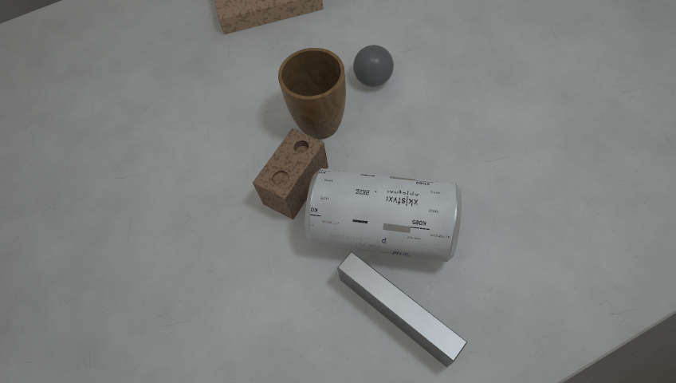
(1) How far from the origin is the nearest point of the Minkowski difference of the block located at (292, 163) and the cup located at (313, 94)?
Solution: approximately 0.5 in
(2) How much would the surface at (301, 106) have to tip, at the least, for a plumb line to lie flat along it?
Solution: approximately 1 deg
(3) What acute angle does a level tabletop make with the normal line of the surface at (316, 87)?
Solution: approximately 9 deg
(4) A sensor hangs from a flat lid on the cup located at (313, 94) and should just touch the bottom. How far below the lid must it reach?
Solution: approximately 3.0 in
